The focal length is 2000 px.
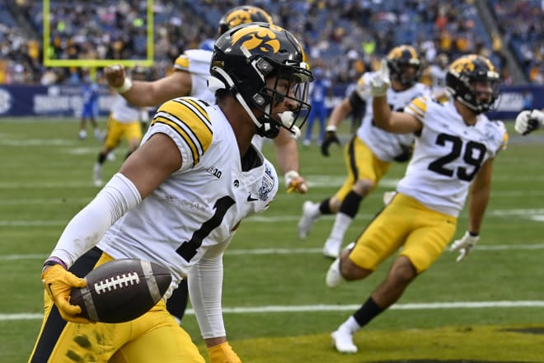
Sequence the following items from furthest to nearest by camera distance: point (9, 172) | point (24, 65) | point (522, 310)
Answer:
point (24, 65) → point (9, 172) → point (522, 310)

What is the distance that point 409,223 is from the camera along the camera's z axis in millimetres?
12172

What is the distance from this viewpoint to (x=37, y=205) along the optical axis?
23844 millimetres

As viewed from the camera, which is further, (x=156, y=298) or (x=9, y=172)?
(x=9, y=172)

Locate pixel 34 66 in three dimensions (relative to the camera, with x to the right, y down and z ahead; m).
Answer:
(-7.60, -3.68, 64.06)

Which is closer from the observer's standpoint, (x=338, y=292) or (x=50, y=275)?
(x=50, y=275)

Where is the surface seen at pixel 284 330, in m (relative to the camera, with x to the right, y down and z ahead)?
(0.08, 0.94, 12.67)

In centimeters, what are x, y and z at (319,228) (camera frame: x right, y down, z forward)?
(51, 50, 2164)

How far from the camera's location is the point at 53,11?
65937mm

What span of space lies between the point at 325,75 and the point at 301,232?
37.3 m

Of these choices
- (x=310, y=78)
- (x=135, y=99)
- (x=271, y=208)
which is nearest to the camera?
(x=310, y=78)

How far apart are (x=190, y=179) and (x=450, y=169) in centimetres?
582

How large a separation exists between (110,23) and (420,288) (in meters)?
53.1

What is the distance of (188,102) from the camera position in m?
6.72

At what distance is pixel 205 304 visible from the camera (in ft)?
26.0

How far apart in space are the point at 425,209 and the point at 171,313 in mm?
2292

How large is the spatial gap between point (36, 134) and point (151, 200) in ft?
136

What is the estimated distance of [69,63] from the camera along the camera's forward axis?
50687 mm

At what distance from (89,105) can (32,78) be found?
17.7m

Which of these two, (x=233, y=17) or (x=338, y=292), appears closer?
(x=233, y=17)

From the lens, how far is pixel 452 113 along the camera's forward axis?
12.6m

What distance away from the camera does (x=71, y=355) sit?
6531 mm

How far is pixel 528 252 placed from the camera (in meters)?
18.5
